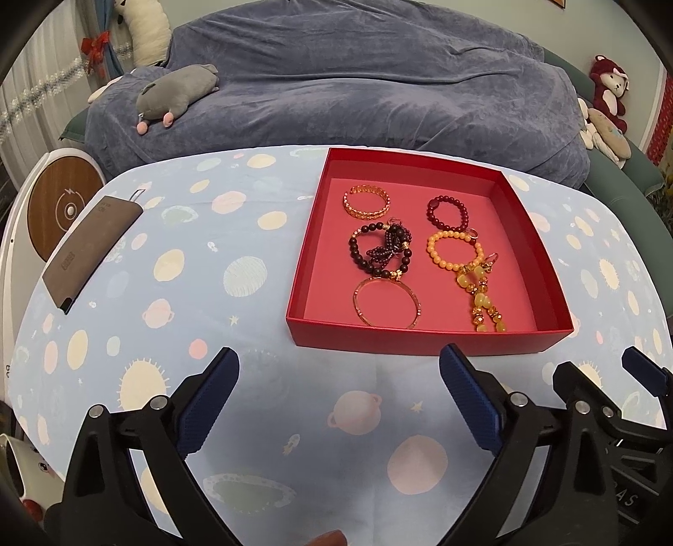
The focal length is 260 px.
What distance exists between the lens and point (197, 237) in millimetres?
281

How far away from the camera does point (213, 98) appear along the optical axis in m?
0.80

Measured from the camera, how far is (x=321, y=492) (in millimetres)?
137

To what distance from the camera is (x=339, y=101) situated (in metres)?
0.71

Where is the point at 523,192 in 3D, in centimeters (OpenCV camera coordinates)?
(32.2, -13.9, 34.9)

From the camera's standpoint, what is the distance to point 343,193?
0.32m

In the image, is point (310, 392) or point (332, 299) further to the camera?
point (332, 299)

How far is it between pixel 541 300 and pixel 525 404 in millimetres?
213

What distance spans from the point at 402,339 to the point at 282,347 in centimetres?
9.7

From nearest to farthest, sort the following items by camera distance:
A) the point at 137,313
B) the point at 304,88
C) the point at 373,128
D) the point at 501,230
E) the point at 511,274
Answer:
the point at 137,313 < the point at 511,274 < the point at 501,230 < the point at 373,128 < the point at 304,88

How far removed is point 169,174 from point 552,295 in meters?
0.59

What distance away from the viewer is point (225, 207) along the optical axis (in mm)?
312

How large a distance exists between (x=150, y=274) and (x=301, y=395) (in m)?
0.22

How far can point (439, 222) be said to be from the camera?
28.5 centimetres

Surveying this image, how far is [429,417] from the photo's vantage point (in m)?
0.17

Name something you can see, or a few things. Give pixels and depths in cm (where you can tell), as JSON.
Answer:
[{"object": "thin gold bangle", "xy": [387, 303]}, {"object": "blue cover", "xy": [358, 84], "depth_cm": 80.0}, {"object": "gold cuff", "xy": [367, 203], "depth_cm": 31.0}, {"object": "tassel", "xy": [380, 250], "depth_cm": 24.9}, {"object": "red box", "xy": [420, 338], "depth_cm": 16.6}, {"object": "pendant", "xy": [456, 251], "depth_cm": 26.5}]

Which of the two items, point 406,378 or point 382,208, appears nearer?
point 406,378

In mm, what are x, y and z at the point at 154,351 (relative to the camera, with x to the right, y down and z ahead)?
(-176, 76, 195)
